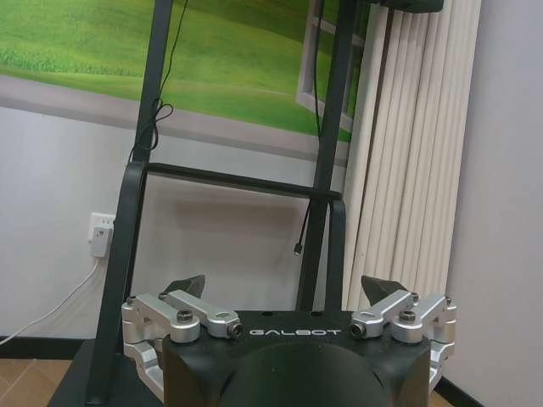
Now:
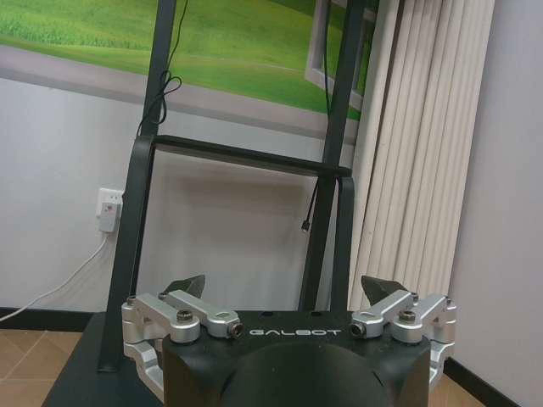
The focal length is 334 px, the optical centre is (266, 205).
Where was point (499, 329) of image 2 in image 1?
[495, 350]
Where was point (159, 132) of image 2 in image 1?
[151, 159]
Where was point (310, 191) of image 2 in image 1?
[302, 213]
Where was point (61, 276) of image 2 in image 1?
[51, 303]
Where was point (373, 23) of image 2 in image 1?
[361, 49]
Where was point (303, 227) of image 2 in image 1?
[295, 250]
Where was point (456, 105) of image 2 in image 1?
[445, 126]
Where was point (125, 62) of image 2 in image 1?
[119, 88]
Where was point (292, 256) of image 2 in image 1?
[286, 278]
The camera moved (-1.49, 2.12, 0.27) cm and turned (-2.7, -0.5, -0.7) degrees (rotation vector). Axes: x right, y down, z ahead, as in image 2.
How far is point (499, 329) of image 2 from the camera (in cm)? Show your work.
In image 1: (495, 350)
Lens distortion: small
With the camera's turn undone = (495, 350) rotated by (2.7, 0.5, 0.7) degrees = (493, 335)
Shift in x = 493 − 499 = -6 px, too small to triangulate
Depth by eye ≈ 94.9 cm
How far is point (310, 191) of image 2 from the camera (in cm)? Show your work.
In image 1: (302, 213)
Lens distortion: small
With the camera's turn undone = (302, 213) rotated by (2.7, 0.5, 0.7) degrees = (305, 198)
Shift in y = 198 − 191 = 7 px, too small to triangulate
Depth by eye ≈ 111.9 cm
